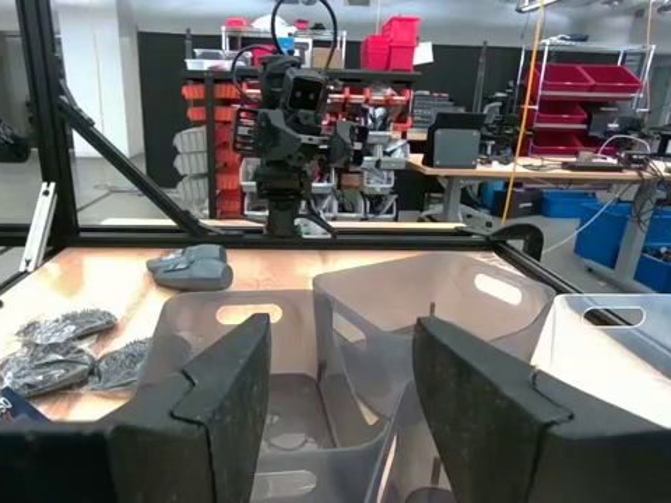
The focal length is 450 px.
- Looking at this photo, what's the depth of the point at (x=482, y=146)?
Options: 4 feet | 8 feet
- 8 feet
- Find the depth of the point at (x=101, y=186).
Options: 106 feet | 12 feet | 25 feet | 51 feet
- 12 feet
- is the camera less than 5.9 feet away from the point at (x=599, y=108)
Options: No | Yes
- No
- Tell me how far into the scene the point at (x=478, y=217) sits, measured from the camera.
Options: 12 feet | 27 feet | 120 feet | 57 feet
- 12 feet
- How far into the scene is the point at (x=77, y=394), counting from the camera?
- 1 foot
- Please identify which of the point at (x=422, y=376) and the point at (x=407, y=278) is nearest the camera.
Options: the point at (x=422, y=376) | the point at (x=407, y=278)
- the point at (x=422, y=376)
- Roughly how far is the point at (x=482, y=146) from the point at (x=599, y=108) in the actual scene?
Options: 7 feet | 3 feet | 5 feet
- 5 feet
